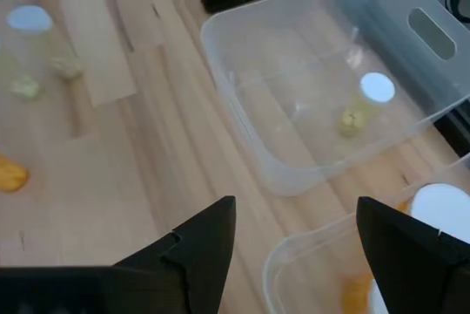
<question>If the arm jogs its gripper a bit to the right in the camera image, does that move it toward or away from the small bottle at (30, 21)?</question>
<answer>Away from.</answer>
<question>If the gripper's shell got scuffed by the small bottle at (30, 21), which side, left or right in the camera's view, would the scuff most likely be on?</question>
<answer>Left.</answer>
